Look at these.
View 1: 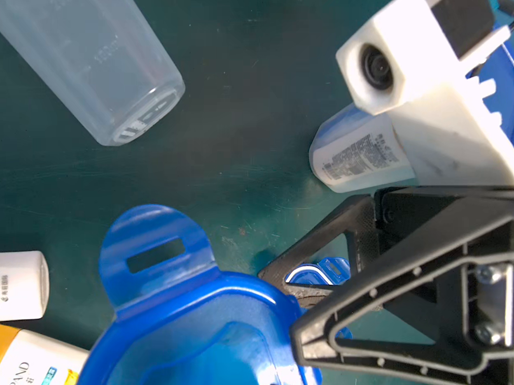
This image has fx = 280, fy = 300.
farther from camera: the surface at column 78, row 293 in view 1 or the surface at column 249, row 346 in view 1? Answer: surface at column 78, row 293 in view 1
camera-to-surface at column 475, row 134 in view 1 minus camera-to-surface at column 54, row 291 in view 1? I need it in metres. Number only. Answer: -0.085
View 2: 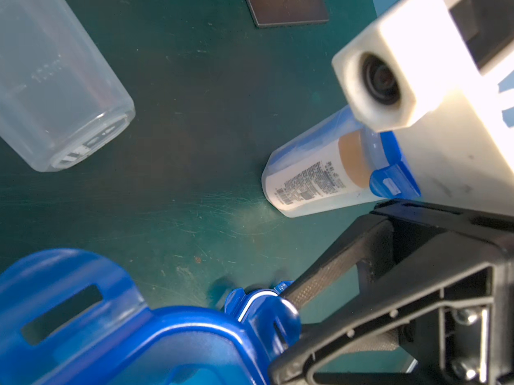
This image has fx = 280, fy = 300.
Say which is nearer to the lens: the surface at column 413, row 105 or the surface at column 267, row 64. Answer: surface at column 413, row 105
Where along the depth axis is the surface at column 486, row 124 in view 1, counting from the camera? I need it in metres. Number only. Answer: 0.098
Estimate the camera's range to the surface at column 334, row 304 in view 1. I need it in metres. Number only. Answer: 0.093
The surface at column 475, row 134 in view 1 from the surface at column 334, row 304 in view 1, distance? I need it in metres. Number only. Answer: 0.077
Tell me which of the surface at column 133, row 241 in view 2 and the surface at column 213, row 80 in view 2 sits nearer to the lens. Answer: surface at column 133, row 241 in view 2
